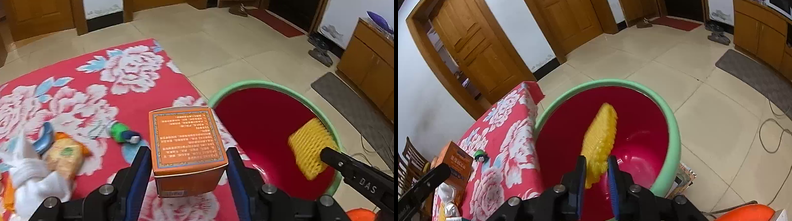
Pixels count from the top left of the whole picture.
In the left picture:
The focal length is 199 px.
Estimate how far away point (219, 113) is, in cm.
34.4
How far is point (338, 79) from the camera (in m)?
1.420
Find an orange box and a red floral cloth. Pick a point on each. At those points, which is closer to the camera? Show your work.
Orange box: at (186, 142), depth ≈ 11.4 cm
Red floral cloth: at (70, 100), depth ≈ 25.8 cm
Compare the depths: 11.4 < 25.8
Closer to the camera: orange box
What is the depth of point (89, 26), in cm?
151.0
